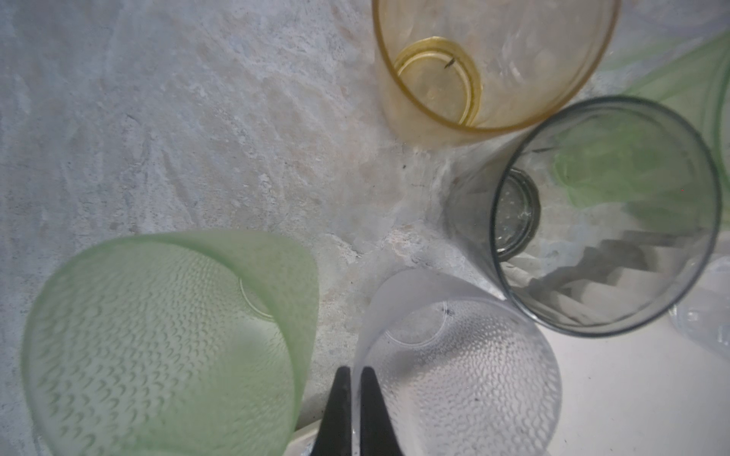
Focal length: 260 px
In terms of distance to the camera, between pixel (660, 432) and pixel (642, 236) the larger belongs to pixel (660, 432).
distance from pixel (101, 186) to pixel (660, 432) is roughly 39.9 cm
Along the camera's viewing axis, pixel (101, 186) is 16.4 cm out.
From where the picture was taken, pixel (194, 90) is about 15.6 cm away.
